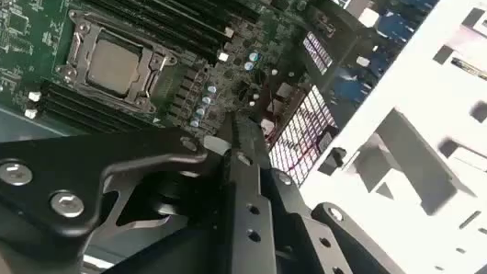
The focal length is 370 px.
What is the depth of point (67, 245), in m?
0.070
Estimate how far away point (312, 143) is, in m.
0.254
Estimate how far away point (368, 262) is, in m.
0.105
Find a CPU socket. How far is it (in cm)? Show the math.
Location: (113, 64)
Endpoints: (96, 99), (128, 25)
Size in pixels = √((128 - 96)² + (99 - 25)²) = 81 px
True size ≈ 7.9 cm
Depth = focal length × true size / size in pixels = 370 × 7.9 / 81 = 36.1 cm
